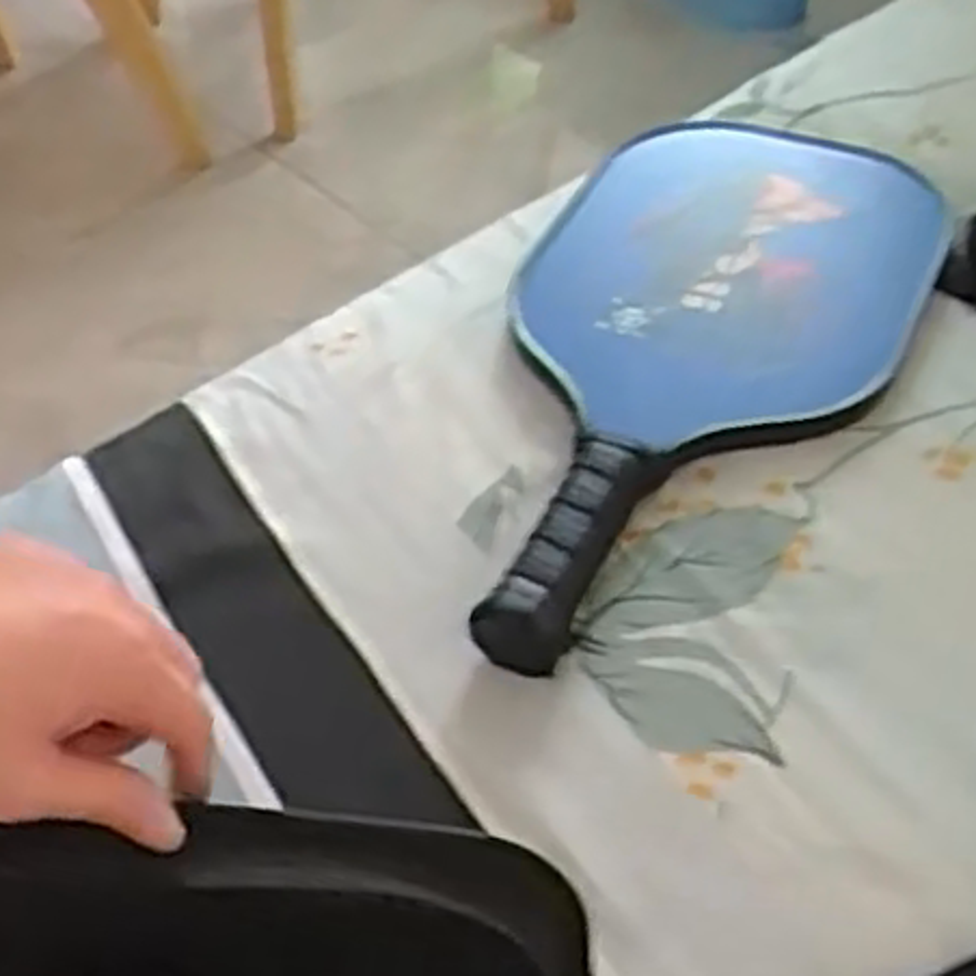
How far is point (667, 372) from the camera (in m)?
0.669
